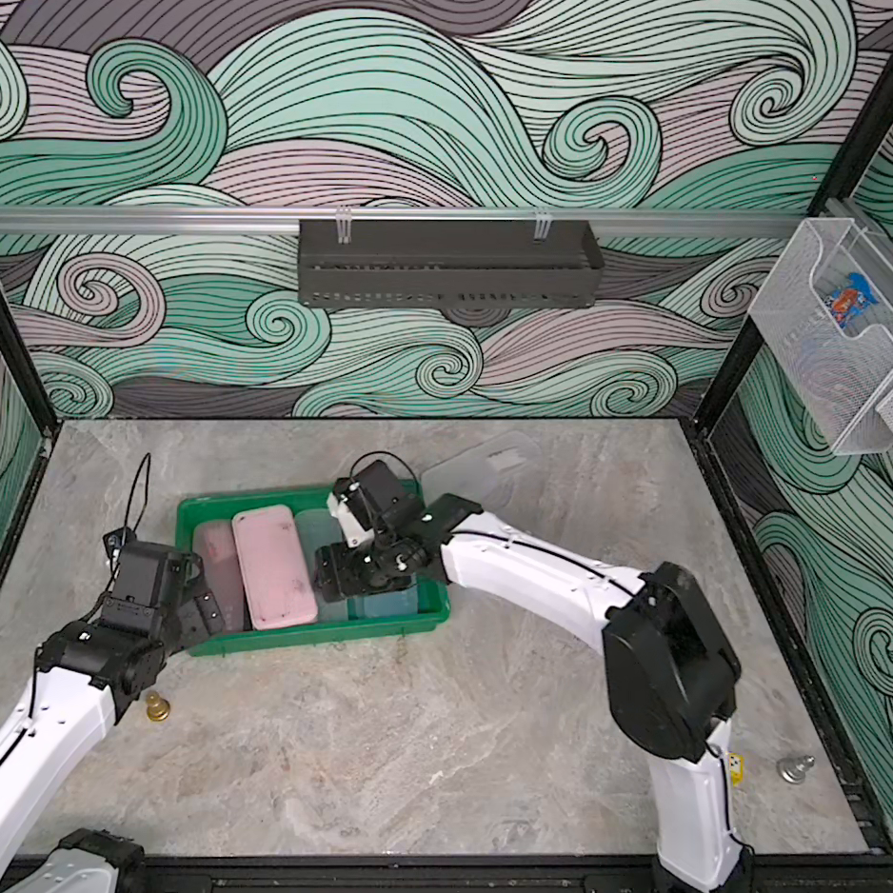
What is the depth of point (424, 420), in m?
1.258
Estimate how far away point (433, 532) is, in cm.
66.3
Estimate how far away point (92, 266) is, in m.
1.051
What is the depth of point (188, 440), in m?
1.214
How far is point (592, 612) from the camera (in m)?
0.533
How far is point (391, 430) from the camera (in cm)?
123.3
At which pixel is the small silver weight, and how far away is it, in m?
(790, 769), 0.831 m
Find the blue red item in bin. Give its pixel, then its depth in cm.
(845, 304), 85.6 cm
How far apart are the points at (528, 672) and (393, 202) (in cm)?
67.4
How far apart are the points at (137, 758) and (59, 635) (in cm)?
35.6
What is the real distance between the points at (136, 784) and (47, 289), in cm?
73.8
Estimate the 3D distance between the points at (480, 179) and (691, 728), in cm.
73.6
